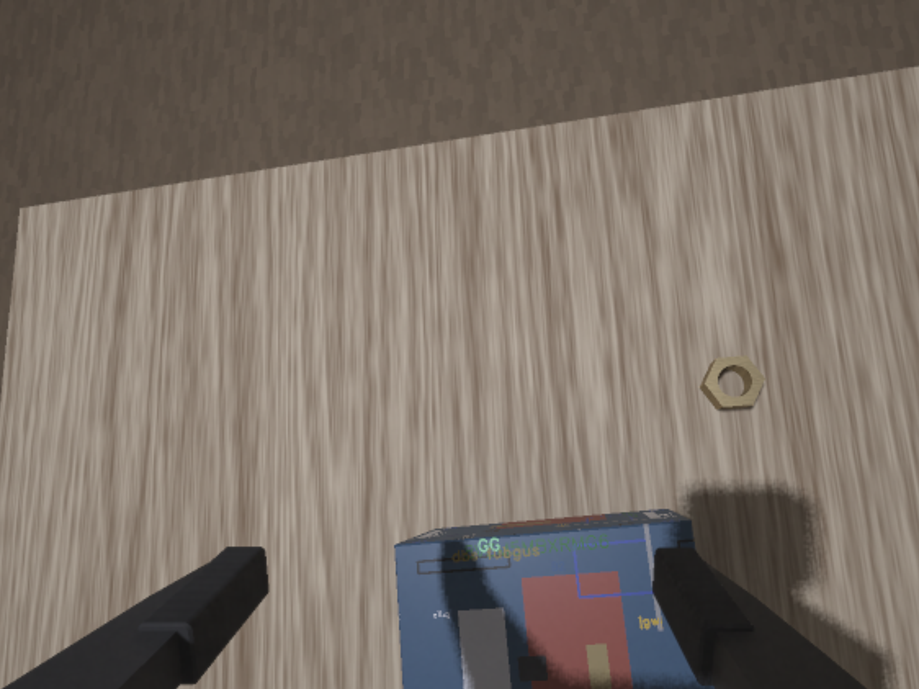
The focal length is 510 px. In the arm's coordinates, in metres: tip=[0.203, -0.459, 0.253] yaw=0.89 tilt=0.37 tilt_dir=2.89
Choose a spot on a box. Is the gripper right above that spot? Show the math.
Box: at (550, 657)
Spot straight below the gripper: (533, 512)
Error right in the picture ≈ 0.013 m
Error up in the picture ≈ -0.053 m
Picture right, in the arm's axes = (cos(yaw), sin(yaw)) = (cos(0.89), sin(0.89)) = (0.629, 0.777)
Picture up, in the arm's axes = (-sin(yaw), cos(yaw)) = (-0.777, 0.629)
Move = error right · picture right + error up · picture up = 0.013 · (0.629, 0.777) + (-0.053) · (-0.777, 0.629) = (0.049, -0.023) m
Goal = tip + move = (0.203, -0.459) + (0.049, -0.023) = (0.252, -0.482) m
Length of the move = √(0.049² + (-0.023)²) = 0.054 m
Lined up (within 0.02 m)? 0.054 ≥ 0.02, so no
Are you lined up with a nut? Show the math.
Nut: at (743, 372)
Spot straight below the gripper: (533, 512)
Error right in the picture ≈ 0.112 m
Error up in the picture ≈ 0.074 m
Picture right, in the arm's axes = (cos(yaw), sin(yaw)) = (cos(0.89), sin(0.89)) = (0.629, 0.777)
Picture up, in the arm's axes = (-sin(yaw), cos(yaw)) = (-0.777, 0.629)
Move = error right · picture right + error up · picture up = 0.112 · (0.629, 0.777) + 0.074 · (-0.777, 0.629) = (0.013, 0.134) m
Goal = tip + move = (0.203, -0.459) + (0.013, 0.134) = (0.216, -0.325) m
Length of the move = √(0.013² + 0.134²) = 0.135 m
Lined up (within 0.02 m)? 0.135 ≥ 0.02, so no
